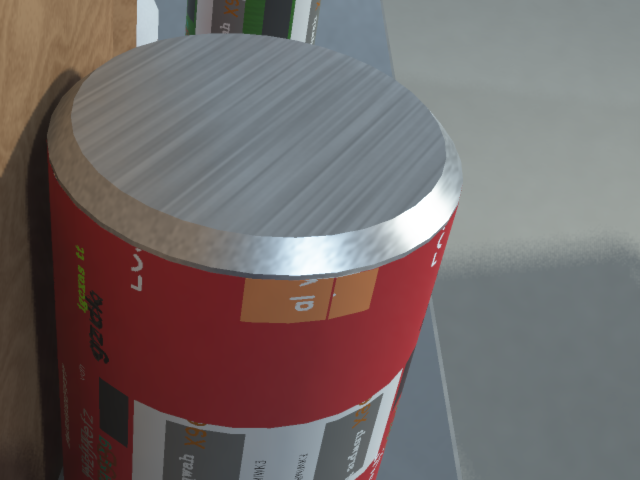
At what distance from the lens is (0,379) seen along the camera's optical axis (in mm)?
161

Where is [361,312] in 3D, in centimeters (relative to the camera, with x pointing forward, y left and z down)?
(14.6, -0.7, 1.2)

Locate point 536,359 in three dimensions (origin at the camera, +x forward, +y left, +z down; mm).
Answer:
(1518, -364, 201)

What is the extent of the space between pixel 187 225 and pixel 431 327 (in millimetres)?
165

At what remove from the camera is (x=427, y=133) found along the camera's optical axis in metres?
0.165

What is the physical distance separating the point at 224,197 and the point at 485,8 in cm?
263.5

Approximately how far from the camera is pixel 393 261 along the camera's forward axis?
0.468 feet

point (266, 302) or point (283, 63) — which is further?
point (283, 63)

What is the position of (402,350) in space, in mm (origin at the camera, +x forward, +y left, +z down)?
(166, -15, 20)

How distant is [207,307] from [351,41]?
318 millimetres

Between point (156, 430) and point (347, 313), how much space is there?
0.140 feet

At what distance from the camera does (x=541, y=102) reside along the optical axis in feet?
7.335

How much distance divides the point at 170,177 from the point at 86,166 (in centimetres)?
1.3

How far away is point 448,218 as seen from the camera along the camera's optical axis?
0.152m

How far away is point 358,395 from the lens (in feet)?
0.532

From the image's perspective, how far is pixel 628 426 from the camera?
1.430 metres

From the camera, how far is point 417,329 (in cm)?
17.0

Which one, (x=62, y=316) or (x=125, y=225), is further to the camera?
(x=62, y=316)

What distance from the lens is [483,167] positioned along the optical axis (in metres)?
1.963
